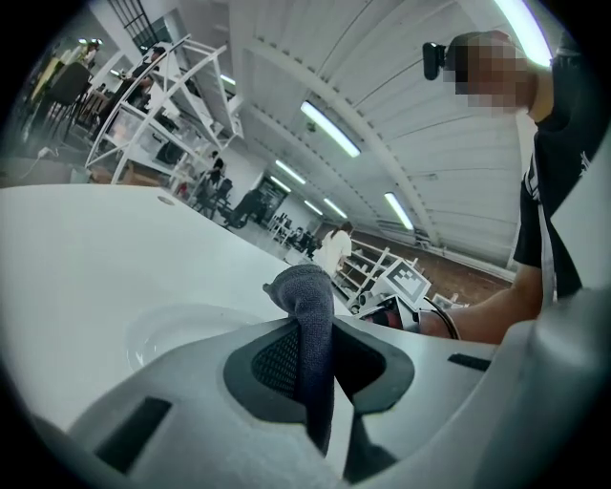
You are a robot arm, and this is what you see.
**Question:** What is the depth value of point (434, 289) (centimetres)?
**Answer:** I'd say 300.7 centimetres.

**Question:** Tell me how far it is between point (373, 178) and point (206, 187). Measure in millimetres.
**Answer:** Around 3720 millimetres, point to point.

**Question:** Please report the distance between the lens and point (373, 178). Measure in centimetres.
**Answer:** Somewhere near 313.3 centimetres.

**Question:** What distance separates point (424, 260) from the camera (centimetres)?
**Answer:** Somewhere near 363.8 centimetres.

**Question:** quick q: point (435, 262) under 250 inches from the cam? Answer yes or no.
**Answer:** Yes.

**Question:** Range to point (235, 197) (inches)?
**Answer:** I'd estimate 205.1 inches.

